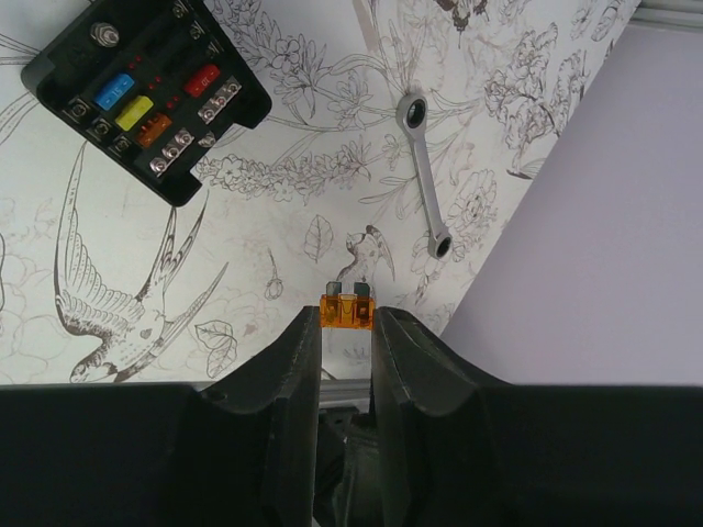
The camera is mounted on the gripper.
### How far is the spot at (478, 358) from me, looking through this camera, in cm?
I'd say 71.1 centimetres.

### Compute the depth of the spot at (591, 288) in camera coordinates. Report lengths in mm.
I'd estimate 650 millimetres.

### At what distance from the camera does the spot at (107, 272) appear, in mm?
It's 269 millimetres away.

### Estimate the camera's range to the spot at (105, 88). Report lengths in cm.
Somewhere near 19.6 centimetres.

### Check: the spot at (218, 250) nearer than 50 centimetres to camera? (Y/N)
Y

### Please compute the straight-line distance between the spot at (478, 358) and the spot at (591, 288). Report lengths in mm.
Around 205 millimetres, point to point.

